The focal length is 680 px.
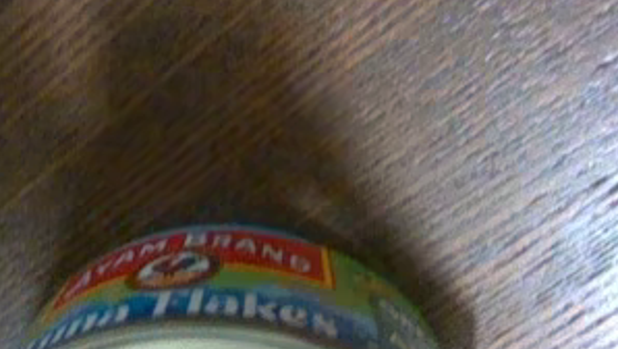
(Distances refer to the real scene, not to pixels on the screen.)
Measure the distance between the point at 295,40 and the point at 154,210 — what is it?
32 mm

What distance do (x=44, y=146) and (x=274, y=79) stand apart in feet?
0.115

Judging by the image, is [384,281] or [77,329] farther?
[384,281]

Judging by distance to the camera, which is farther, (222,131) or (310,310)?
(222,131)

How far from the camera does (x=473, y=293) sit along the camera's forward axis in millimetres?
106

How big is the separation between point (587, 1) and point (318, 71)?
0.036m

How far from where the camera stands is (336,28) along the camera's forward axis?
0.304 feet

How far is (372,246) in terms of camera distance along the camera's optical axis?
0.103m

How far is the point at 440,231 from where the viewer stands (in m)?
0.103

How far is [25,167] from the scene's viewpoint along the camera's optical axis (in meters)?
0.096

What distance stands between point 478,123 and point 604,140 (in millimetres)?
18

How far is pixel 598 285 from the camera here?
0.106m

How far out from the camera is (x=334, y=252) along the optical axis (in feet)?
0.308

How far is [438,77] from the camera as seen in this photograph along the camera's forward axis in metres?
0.096

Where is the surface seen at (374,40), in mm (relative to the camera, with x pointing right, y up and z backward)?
(8, 18, -93)

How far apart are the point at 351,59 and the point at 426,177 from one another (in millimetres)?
20

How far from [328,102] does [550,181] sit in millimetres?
34

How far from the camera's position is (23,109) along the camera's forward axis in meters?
0.093

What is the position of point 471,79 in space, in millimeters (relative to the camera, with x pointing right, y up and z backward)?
(22, 13, -96)

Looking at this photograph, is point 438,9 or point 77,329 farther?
point 438,9

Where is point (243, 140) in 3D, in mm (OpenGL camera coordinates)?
(-10, 5, -97)
